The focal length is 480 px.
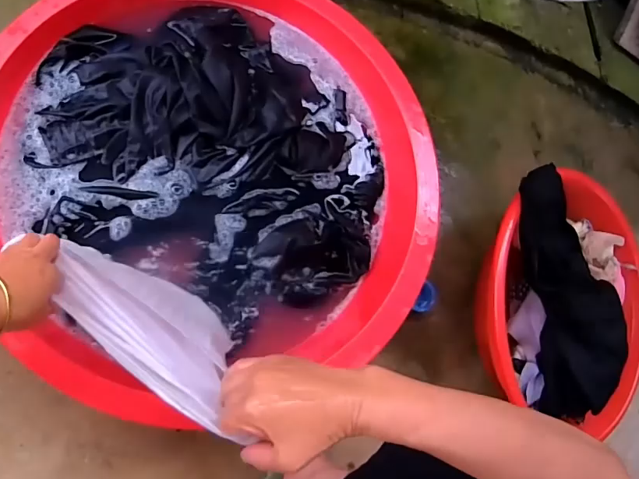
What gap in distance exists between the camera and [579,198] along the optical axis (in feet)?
3.072

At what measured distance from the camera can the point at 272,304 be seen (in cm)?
70.1

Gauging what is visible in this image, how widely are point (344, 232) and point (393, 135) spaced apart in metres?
0.183

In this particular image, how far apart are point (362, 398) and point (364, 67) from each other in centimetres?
58.7

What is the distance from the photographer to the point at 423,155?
73.4 centimetres

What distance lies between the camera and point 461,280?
3.079 feet

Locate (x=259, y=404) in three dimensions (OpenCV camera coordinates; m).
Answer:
(-0.040, 0.117, 0.328)

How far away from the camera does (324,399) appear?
1.086ft

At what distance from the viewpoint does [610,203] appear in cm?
94.1

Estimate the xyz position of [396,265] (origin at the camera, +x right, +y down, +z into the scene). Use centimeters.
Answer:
(11.6, 3.7, 71.9)

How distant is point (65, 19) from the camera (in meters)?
0.658

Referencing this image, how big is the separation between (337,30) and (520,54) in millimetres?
712

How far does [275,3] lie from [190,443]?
0.773m

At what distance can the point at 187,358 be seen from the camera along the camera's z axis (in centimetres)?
43.8

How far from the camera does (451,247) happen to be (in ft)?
3.133

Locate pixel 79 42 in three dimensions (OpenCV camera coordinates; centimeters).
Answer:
(-35.7, -32.6, 65.1)

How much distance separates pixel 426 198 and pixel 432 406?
1.451 feet
